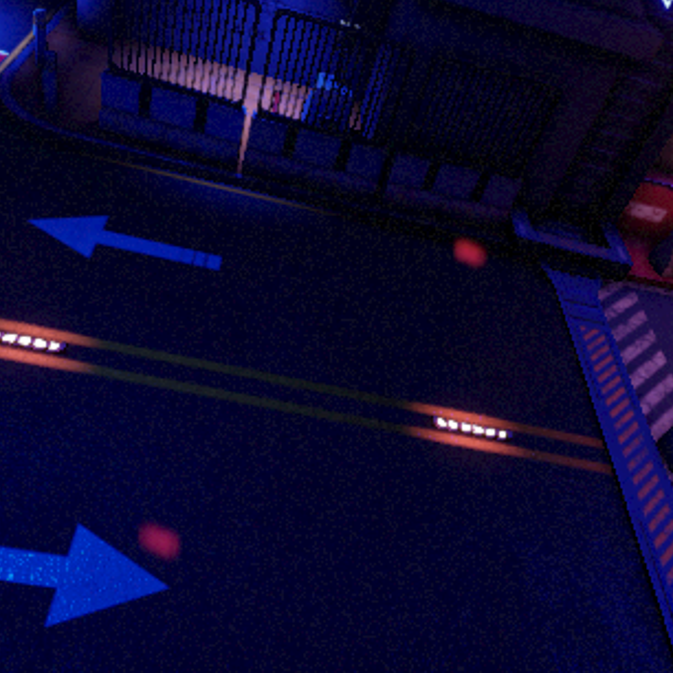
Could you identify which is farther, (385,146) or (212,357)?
(385,146)

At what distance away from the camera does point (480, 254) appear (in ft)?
44.6

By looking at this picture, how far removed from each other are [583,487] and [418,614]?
3.44 metres

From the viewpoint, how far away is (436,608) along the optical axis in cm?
775

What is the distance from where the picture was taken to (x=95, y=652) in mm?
6487

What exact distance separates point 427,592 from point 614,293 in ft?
27.2

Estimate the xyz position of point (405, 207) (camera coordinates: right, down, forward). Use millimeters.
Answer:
(1338, -2428, 13698)

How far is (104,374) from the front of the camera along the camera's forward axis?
8.99m

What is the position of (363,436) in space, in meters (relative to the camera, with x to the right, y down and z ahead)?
(0.37, 1.37, 9.37)

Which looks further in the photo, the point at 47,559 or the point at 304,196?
the point at 304,196

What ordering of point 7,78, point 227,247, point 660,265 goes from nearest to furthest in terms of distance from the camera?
point 227,247 → point 7,78 → point 660,265

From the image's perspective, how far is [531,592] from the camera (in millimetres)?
8230

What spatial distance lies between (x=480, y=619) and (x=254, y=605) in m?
2.59

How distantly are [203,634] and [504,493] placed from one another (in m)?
4.40

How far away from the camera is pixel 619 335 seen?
12.8m

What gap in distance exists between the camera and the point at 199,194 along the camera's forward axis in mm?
12559

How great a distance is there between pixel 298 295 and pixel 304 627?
5450mm

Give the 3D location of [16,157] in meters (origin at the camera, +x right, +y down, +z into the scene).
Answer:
(-5.34, -2.95, 11.95)

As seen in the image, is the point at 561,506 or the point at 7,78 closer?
the point at 561,506

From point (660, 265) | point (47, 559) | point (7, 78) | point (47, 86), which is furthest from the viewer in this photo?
point (660, 265)

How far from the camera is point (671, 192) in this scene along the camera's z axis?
1492cm

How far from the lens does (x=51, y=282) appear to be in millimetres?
9976

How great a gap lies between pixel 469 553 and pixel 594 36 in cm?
895
